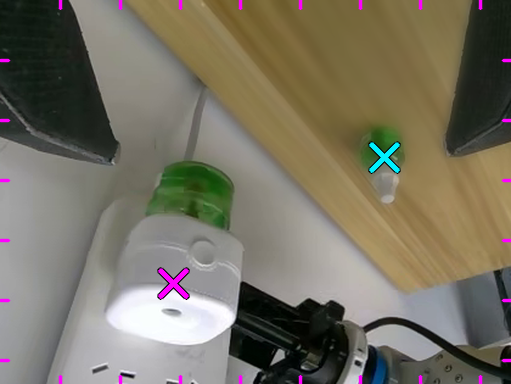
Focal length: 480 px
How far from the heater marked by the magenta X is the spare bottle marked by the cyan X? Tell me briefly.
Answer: Best guess: 27.3 cm.
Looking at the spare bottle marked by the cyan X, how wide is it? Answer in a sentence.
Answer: It measures about 3.9 cm.
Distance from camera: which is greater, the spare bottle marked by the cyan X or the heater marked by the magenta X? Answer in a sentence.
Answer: The spare bottle is further.
